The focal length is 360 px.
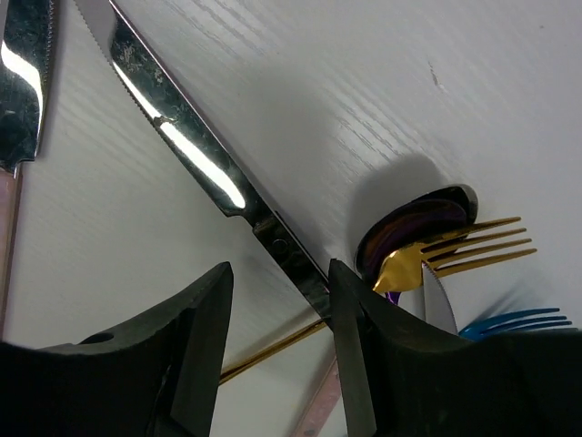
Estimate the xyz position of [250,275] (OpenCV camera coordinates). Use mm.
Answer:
(-20, 25, 169)

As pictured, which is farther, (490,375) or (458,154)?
(458,154)

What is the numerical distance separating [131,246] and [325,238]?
8.8 centimetres

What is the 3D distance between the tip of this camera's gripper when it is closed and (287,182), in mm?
36

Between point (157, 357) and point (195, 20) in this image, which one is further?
point (195, 20)

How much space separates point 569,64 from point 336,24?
0.092 m

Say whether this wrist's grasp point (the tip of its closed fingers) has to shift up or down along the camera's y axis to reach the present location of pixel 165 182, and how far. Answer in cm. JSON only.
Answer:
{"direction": "up", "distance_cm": 3.5}

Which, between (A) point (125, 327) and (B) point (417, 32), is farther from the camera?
(B) point (417, 32)

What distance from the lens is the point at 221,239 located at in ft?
0.530

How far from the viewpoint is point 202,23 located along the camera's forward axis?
13.0 centimetres

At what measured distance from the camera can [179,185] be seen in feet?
0.498

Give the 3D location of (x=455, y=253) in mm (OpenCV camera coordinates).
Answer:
(71, 14, 155)

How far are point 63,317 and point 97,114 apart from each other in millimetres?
104

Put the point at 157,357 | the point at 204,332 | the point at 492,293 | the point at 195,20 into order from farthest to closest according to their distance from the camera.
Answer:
the point at 492,293 → the point at 195,20 → the point at 204,332 → the point at 157,357

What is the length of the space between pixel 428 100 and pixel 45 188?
163mm

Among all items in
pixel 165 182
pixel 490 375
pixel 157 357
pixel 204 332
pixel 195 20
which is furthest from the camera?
pixel 165 182

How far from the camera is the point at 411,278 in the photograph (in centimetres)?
16.2

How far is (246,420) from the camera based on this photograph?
205 millimetres

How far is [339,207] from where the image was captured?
0.157 metres

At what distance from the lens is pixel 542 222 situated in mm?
161

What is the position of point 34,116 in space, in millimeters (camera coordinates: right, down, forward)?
(-100, -40, 138)

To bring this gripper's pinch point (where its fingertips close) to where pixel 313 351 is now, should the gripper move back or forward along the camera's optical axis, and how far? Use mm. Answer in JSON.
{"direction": "forward", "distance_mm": 37}

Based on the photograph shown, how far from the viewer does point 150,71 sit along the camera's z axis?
13.4 cm

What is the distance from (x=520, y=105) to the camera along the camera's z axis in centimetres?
14.3

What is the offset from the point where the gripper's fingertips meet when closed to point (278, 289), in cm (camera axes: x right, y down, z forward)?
(-0.2, 1.3, 2.3)

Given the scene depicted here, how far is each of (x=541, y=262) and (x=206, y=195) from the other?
0.520 ft

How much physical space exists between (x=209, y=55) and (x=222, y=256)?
0.084 meters
